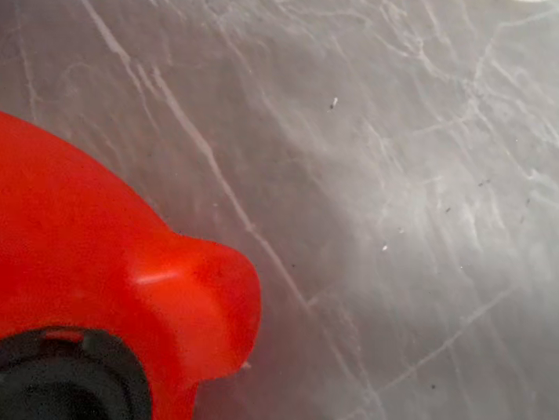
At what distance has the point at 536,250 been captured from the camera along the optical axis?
11.8 cm

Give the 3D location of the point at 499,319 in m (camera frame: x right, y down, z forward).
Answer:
(0.053, 0.025, 0.119)

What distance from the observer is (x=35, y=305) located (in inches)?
3.61

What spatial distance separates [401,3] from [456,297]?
0.255ft

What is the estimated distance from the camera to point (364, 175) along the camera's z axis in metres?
0.140

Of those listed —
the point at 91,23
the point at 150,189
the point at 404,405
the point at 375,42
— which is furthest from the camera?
the point at 91,23

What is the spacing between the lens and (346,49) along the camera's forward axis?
5.89 inches

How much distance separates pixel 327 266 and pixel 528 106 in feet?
0.214

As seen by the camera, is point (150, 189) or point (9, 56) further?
point (9, 56)

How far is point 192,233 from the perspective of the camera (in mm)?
159

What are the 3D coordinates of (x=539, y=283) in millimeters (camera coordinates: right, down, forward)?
(62, 16, 117)

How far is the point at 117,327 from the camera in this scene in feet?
0.327

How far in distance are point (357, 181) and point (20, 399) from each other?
0.277ft

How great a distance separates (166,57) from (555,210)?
0.399ft

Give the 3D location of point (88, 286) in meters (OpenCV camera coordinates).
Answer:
(-0.030, 0.012, 0.097)

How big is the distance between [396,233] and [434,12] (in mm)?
58

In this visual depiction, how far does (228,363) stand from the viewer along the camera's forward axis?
110mm

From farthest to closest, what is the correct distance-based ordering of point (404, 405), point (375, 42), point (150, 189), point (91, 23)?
1. point (91, 23)
2. point (150, 189)
3. point (375, 42)
4. point (404, 405)

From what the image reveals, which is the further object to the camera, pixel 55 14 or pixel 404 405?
pixel 55 14

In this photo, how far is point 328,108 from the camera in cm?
14.8

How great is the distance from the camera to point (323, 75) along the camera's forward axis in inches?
5.94
